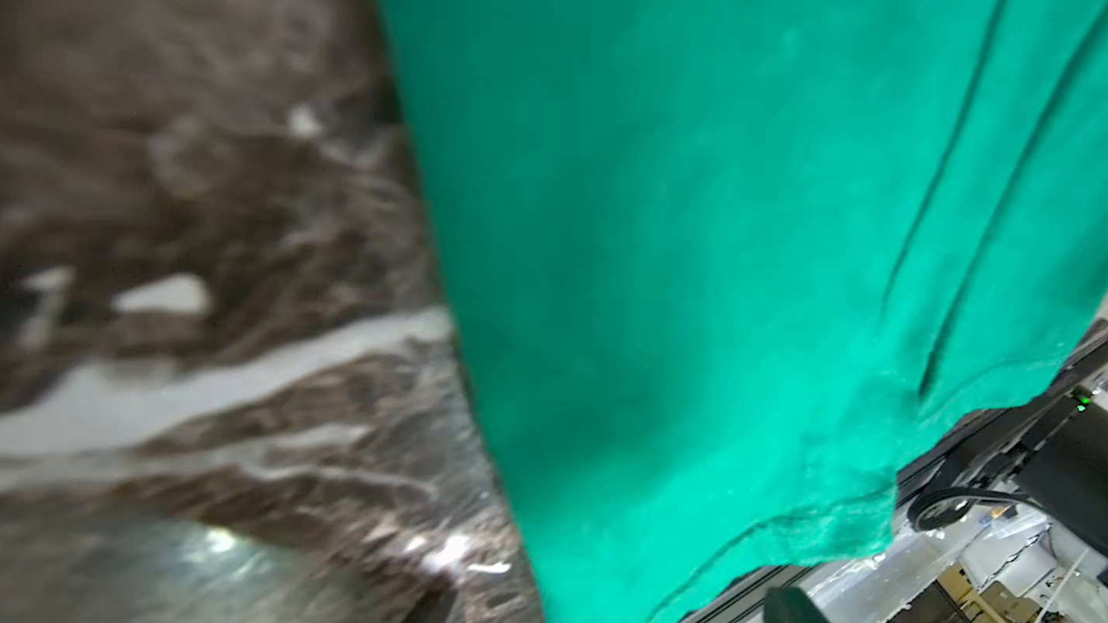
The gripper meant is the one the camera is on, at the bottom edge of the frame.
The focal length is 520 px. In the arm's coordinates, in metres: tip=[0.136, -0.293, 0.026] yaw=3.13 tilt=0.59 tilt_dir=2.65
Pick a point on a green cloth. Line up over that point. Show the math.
Green cloth: at (815, 108)
Going straight down, the gripper lands at: (581, 560)
Offset right in the picture ≈ 0.037 m
Offset up in the picture ≈ 0.075 m
Picture right, in the arm's axes = (cos(yaw), sin(yaw)) = (cos(3.13), sin(3.13)) = (-1.000, 0.012)
Picture up, in the arm's axes = (-sin(yaw), cos(yaw)) = (-0.012, -1.000)
Move = offset right × picture right + offset up × picture up = 0.037 × (-1.000, 0.012) + 0.075 × (-0.012, -1.000) = (-0.038, -0.075) m
Target = tip + move = (0.136, -0.293) + (-0.038, -0.075) = (0.098, -0.368) m
Length of the move = √((-0.038)² + (-0.075)²) = 0.084 m
Lined up before the move (within 0.02 m)? 0.084 ≥ 0.02, so no
